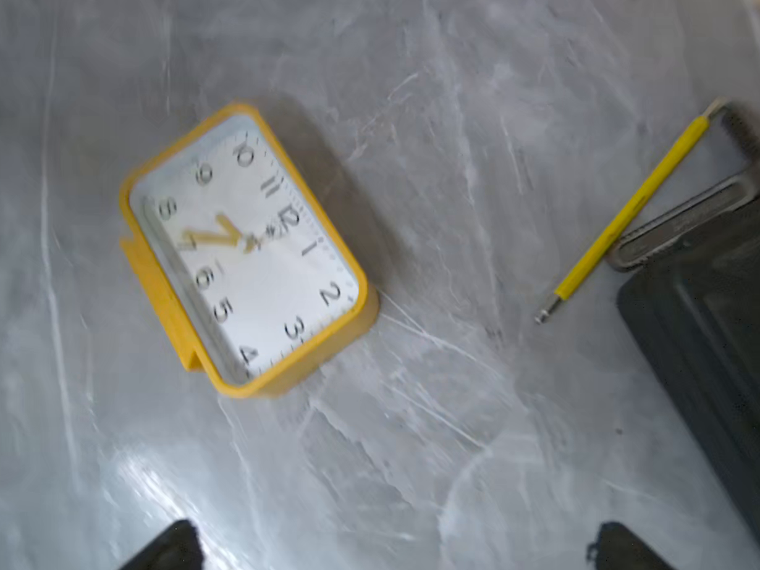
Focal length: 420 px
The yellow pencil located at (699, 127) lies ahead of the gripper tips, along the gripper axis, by 21.6 cm.
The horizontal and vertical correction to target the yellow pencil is 18.7 cm right and 6.6 cm up.
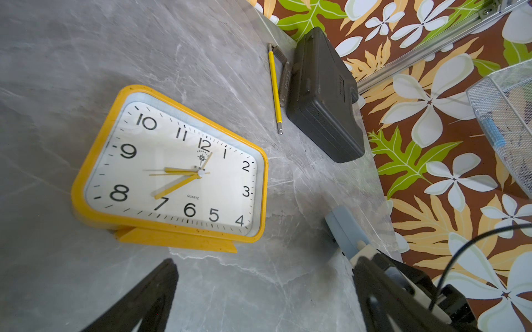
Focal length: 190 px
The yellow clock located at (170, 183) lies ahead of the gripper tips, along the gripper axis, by 6.5 cm.
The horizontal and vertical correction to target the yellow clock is 7.6 cm left and 0.7 cm up.
